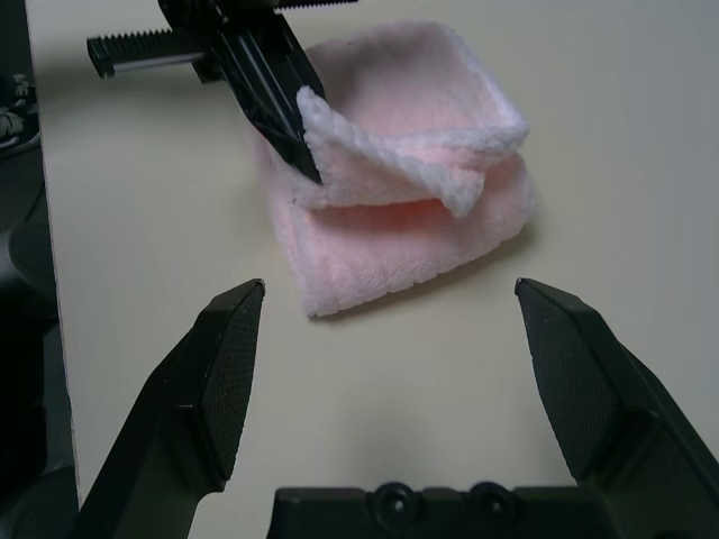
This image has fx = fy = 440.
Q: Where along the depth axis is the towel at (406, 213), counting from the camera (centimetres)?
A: around 25.2 centimetres
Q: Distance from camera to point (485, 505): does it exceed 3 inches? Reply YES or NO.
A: NO
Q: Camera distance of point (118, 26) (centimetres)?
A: around 35.1 centimetres
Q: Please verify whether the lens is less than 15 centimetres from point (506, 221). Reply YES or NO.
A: NO
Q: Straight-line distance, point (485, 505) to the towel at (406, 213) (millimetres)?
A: around 201 millimetres
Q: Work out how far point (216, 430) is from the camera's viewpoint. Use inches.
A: around 3.4 inches
